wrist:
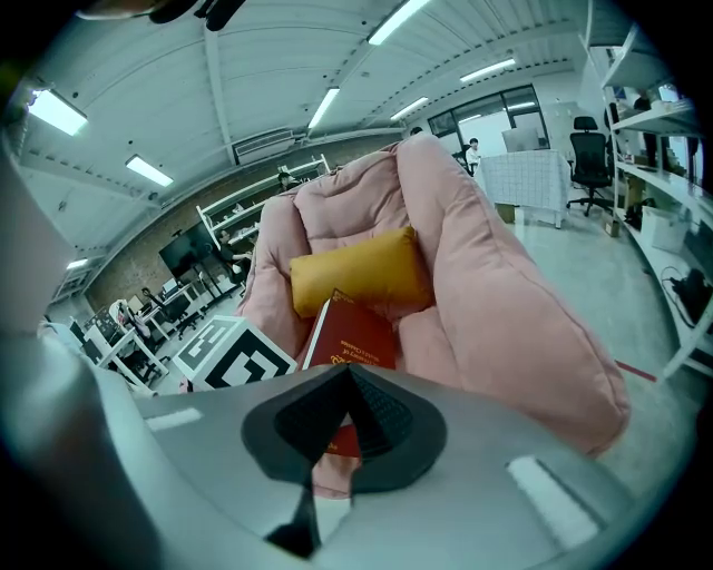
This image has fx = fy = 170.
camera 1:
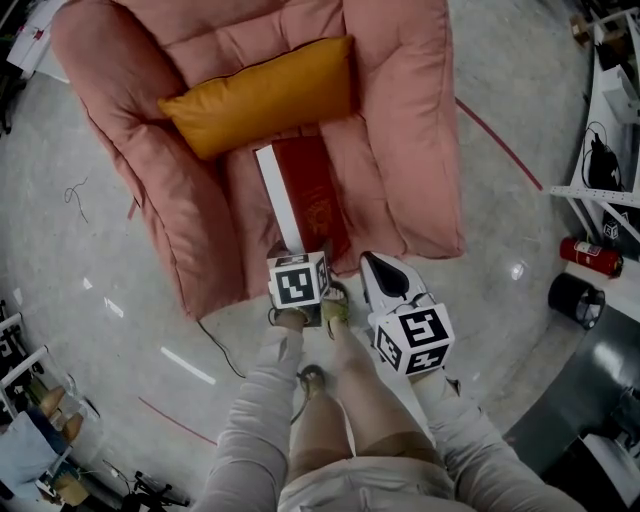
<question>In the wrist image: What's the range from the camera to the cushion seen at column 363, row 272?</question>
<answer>38 centimetres</answer>
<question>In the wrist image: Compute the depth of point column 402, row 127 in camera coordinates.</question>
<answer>423 centimetres</answer>
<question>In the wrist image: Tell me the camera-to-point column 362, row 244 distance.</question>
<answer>40 centimetres</answer>
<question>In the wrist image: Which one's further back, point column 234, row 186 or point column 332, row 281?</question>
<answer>Point column 234, row 186</answer>
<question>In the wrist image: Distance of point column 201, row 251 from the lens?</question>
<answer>277 centimetres</answer>
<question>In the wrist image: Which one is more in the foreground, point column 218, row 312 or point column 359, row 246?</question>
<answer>Point column 359, row 246</answer>
